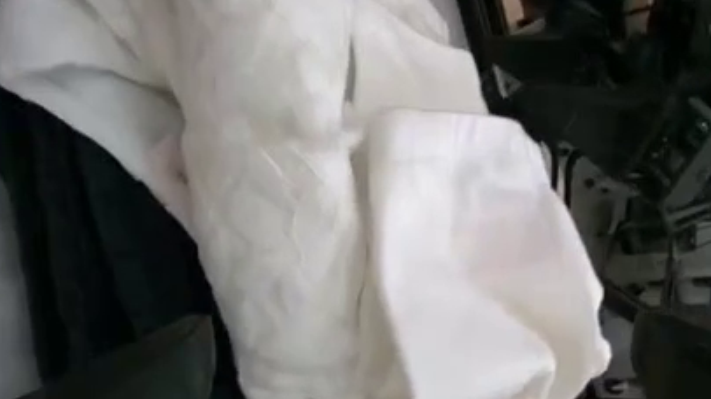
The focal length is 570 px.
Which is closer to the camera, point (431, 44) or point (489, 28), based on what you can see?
point (431, 44)

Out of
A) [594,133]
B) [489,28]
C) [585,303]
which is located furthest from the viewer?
[489,28]

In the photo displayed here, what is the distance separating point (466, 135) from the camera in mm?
230

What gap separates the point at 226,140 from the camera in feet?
0.544

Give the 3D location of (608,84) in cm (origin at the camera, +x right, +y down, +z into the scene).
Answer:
(16.7, -7.5, 37.5)

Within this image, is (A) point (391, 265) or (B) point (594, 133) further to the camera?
(B) point (594, 133)

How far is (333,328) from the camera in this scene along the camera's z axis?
0.587 ft

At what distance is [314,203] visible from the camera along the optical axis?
0.557 ft

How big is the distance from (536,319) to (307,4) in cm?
14.8

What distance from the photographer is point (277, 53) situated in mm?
164

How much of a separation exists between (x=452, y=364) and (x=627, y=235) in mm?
4972

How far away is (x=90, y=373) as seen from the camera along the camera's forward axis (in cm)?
7.9

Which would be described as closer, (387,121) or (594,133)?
(387,121)

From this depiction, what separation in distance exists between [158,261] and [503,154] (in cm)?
14.6

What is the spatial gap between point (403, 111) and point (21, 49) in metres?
0.118

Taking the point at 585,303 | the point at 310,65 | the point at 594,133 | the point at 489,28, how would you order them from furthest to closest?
the point at 489,28 → the point at 594,133 → the point at 585,303 → the point at 310,65

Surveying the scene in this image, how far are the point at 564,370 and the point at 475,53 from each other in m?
0.370

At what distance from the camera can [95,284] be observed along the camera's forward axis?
0.188m

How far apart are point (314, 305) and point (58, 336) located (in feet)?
0.310

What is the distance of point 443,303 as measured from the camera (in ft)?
0.643

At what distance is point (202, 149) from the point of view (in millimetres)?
169

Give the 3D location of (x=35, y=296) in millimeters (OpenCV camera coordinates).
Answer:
(-111, 34, 198)

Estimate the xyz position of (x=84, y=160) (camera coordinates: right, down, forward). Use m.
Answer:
(-0.085, -0.012, 0.181)
